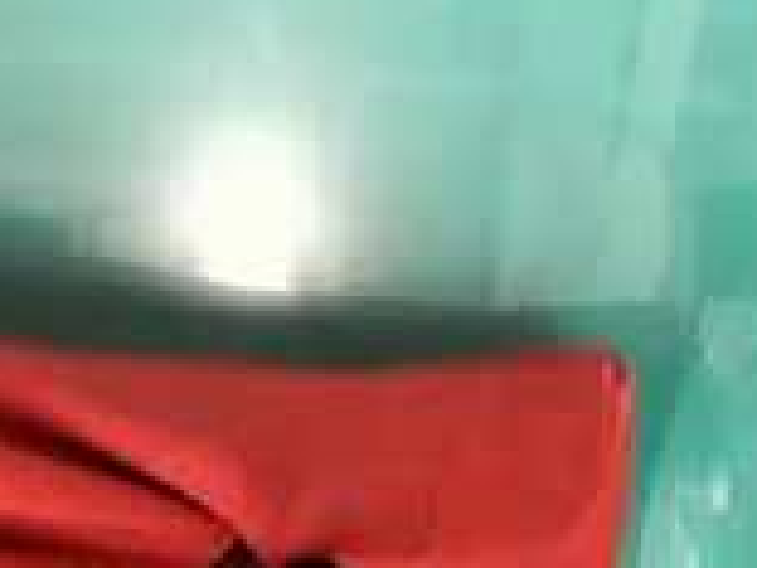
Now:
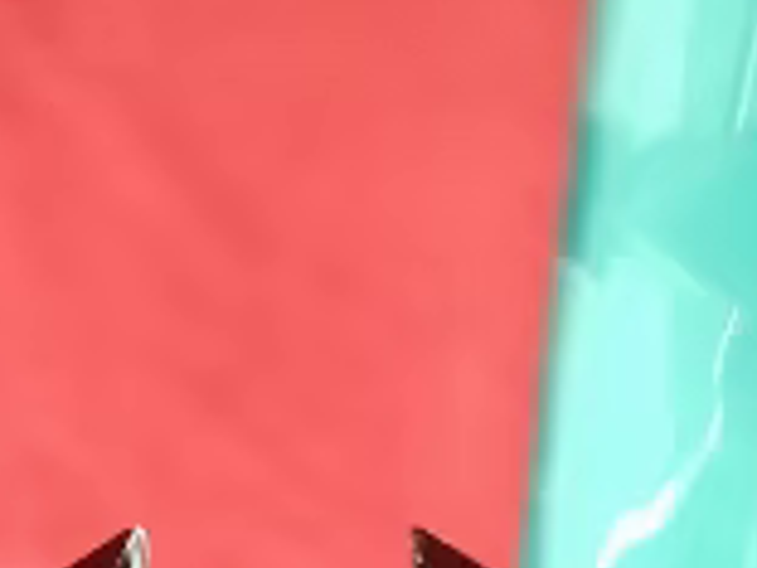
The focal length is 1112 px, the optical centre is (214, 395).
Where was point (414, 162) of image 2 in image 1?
out of view
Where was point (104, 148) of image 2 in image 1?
out of view
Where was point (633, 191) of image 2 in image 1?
out of view
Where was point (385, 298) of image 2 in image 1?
out of view
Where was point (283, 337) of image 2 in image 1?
out of view
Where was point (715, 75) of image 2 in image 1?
out of view
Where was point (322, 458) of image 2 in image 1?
out of view
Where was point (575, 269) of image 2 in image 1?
out of view
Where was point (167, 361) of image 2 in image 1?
out of view
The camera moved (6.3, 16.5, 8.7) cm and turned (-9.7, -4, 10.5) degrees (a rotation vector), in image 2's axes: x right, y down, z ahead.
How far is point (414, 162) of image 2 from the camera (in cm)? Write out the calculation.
Match in image 1: out of view, so can't triangulate
Depth ≈ 27.6 cm
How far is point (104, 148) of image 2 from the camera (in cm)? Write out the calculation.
Match in image 1: out of view, so can't triangulate
Depth ≈ 30.3 cm
